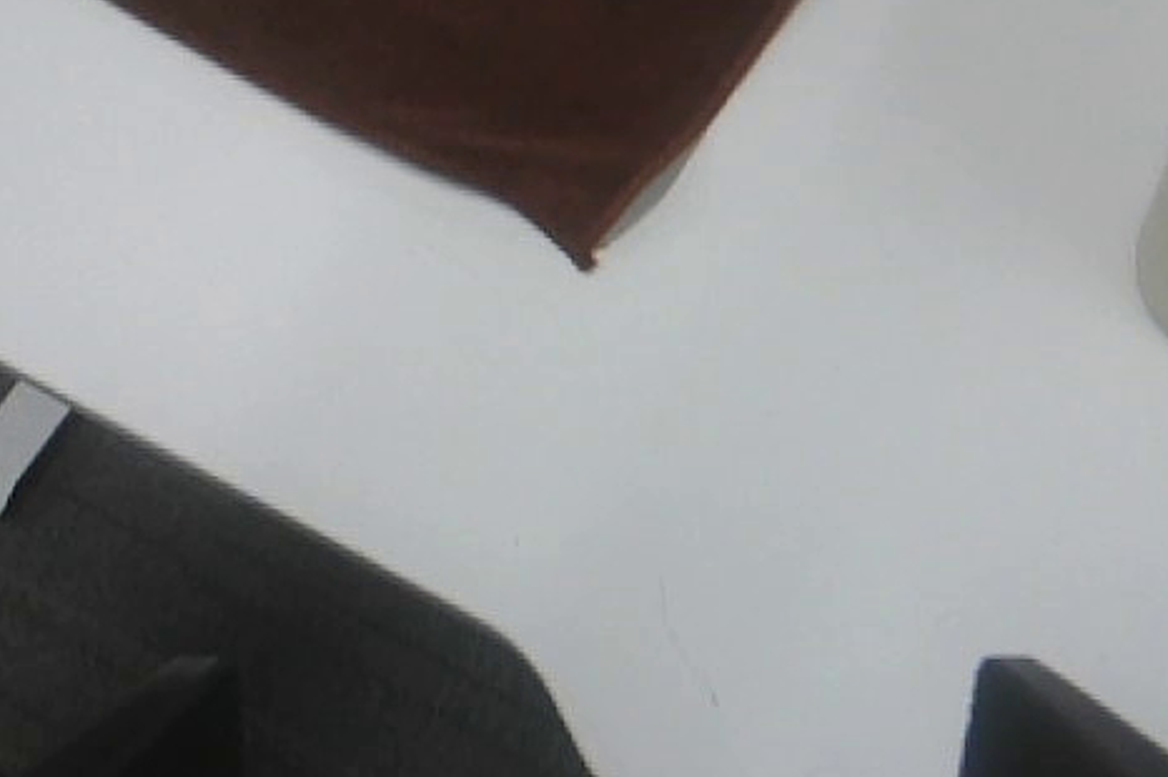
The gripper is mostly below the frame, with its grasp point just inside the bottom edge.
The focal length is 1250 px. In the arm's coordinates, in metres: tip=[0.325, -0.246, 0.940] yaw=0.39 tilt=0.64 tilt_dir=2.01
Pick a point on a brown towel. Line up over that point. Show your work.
Brown towel: pixel (535, 28)
Going straight down, the gripper lands at: (609, 770)
Offset right in the picture ≈ -0.024 m
Offset up in the picture ≈ 0.226 m
Picture right, in the arm's axes = (cos(yaw), sin(yaw)) = (cos(0.39), sin(0.39)) = (0.925, 0.380)
Picture up, in the arm's axes = (-sin(yaw), cos(yaw)) = (-0.380, 0.925)
Move = offset right × picture right + offset up × picture up = -0.024 × (0.925, 0.380) + 0.226 × (-0.380, 0.925) = (-0.108, 0.200) m
Target = tip + move = (0.325, -0.246) + (-0.108, 0.200) = (0.217, -0.046) m
Distance to move = √((-0.108)² + 0.200²) = 0.227 m
Lined up already (within 0.02 m)? 0.227 ≥ 0.02, so no
